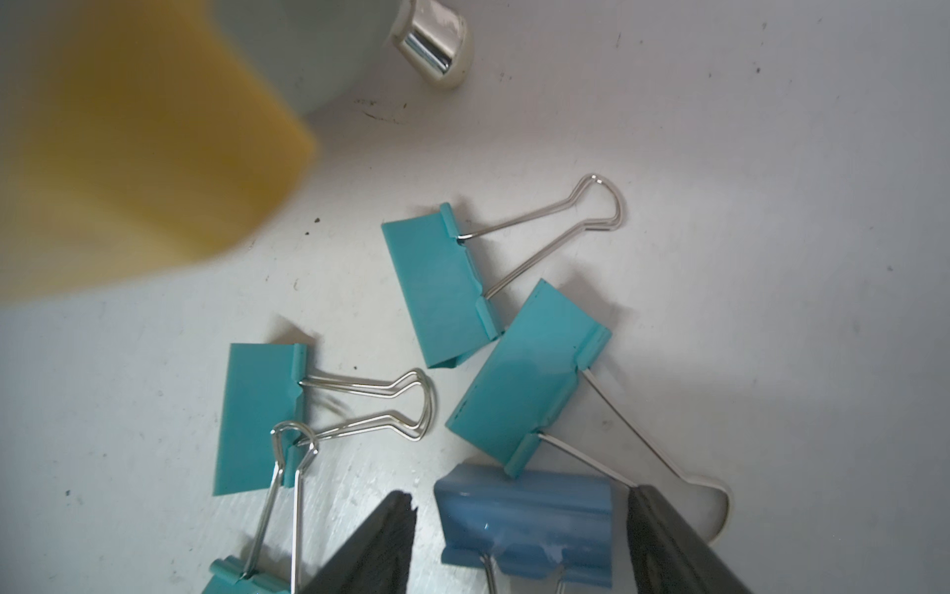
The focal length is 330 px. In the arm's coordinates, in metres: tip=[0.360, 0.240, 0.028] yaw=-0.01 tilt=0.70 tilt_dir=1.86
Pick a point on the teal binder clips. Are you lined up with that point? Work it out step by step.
Teal binder clips: pixel (530, 380)
Where the gripper would land if it went straight down: (512, 501)
Gap right in the picture ≈ 0.006 m
Gap up in the picture ≈ 0.031 m
Picture right, in the arm's axes = (cos(yaw), sin(yaw)) = (cos(-0.01), sin(-0.01)) = (1.000, -0.010)
Picture up, in the arm's axes = (-sin(yaw), cos(yaw)) = (0.010, 1.000)
Move = gap right × picture right + gap up × picture up = 0.006 × (1.000, -0.010) + 0.031 × (0.010, 1.000) = (0.006, 0.031) m
New position = tip + move = (0.360, 0.240) + (0.006, 0.031) = (0.366, 0.271) m
Distance to move = √(0.006² + 0.031²) = 0.032 m
Lined up (within 0.02 m)? 0.032 ≥ 0.02, so no
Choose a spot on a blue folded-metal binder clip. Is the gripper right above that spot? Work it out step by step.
Blue folded-metal binder clip: pixel (525, 519)
Where the gripper would land if it went straight down: (512, 501)
Gap right in the picture ≈ 0.004 m
Gap up in the picture ≈ -0.002 m
Picture right, in the arm's axes = (cos(yaw), sin(yaw)) = (cos(-0.01), sin(-0.01)) = (1.000, -0.010)
Picture up, in the arm's axes = (-sin(yaw), cos(yaw)) = (0.010, 1.000)
Move = gap right × picture right + gap up × picture up = 0.004 × (1.000, -0.010) + (-0.002) × (0.010, 1.000) = (0.004, -0.002) m
New position = tip + move = (0.360, 0.240) + (0.004, -0.002) = (0.364, 0.238) m
Distance to move = √(0.004² + (-0.002)²) = 0.004 m
Lined up (within 0.02 m)? 0.004 < 0.02, so yes
